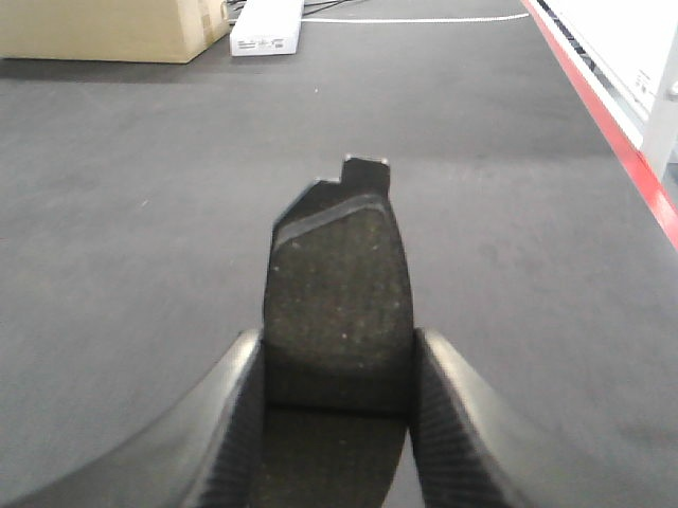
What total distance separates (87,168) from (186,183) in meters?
0.158

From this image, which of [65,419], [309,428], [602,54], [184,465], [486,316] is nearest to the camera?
[184,465]

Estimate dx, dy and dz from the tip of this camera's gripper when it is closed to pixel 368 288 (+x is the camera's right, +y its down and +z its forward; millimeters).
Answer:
(7, -17, 9)

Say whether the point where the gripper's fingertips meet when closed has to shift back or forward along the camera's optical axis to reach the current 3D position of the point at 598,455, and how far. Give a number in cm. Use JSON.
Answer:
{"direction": "forward", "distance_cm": 23.5}

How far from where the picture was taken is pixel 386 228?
0.135 m

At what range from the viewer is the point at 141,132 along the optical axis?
812 mm

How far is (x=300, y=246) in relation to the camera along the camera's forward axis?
0.141 m

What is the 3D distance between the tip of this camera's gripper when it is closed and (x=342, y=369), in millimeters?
5

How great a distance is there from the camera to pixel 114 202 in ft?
2.119

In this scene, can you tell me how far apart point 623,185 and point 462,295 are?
0.293m

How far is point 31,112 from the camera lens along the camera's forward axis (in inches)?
35.13

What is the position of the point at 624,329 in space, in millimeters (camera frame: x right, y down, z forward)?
(242, 78, 445)

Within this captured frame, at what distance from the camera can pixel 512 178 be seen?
657mm

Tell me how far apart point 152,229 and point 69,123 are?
1.244 feet

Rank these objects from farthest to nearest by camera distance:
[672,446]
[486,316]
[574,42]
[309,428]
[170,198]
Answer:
[574,42], [170,198], [486,316], [672,446], [309,428]

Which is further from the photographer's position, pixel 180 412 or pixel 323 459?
pixel 323 459

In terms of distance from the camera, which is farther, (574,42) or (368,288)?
(574,42)

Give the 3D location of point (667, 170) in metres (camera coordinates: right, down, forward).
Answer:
(0.433, -0.088, 0.691)

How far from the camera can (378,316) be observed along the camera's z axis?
0.126 metres

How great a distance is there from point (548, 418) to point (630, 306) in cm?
15.5

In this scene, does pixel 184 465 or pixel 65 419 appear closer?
pixel 184 465

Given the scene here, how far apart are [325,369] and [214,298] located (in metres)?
0.391

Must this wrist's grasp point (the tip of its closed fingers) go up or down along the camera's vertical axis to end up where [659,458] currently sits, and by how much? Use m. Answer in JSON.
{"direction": "down", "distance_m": 0.119}

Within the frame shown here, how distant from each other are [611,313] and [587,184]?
8.94 inches

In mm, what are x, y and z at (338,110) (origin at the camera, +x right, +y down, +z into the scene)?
(0, -208, 854)

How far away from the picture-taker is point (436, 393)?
0.305 feet

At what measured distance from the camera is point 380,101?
879 mm
